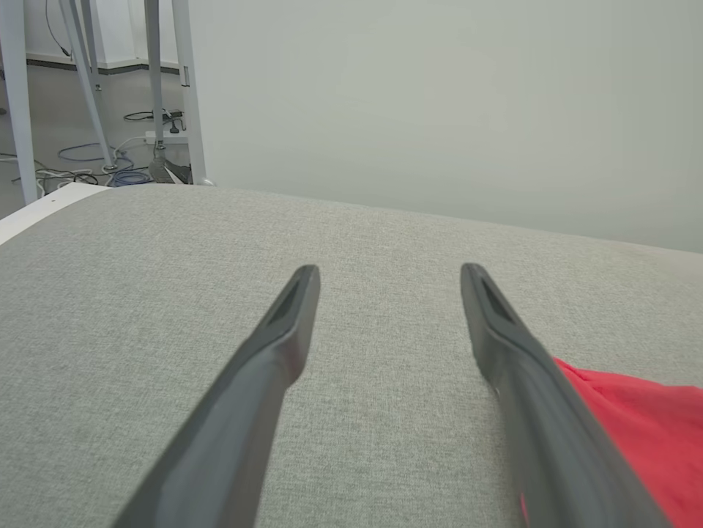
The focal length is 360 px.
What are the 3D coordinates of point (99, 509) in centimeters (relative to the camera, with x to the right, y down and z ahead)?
(-12.1, 11.8, 17.7)

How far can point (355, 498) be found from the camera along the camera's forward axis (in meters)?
0.189

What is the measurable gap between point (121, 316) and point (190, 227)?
0.134 metres

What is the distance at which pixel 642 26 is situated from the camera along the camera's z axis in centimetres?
48.6

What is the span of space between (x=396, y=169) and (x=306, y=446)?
0.566 meters

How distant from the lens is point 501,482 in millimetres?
197

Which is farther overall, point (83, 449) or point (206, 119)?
point (206, 119)

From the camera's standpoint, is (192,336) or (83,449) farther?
(192,336)

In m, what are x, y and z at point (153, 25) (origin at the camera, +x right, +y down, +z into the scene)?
(-0.684, -0.825, 1.228)

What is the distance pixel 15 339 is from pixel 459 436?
29.8 cm

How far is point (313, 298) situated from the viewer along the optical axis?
0.097 metres

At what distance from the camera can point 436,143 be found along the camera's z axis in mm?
641

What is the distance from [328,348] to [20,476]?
0.174 m

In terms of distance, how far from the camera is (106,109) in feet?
6.514

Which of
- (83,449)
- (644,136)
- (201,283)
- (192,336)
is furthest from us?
(644,136)

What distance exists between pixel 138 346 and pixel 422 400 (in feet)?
0.631

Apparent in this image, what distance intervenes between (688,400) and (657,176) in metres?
0.586

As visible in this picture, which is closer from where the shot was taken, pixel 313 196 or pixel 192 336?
pixel 192 336

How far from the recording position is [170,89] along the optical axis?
2.168m

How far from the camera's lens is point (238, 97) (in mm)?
654

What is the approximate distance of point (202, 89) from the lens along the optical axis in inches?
25.80

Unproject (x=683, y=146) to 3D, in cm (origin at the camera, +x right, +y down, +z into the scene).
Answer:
(58.7, -20.8, 57.0)

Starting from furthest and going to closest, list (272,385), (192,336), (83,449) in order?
(192,336) → (83,449) → (272,385)
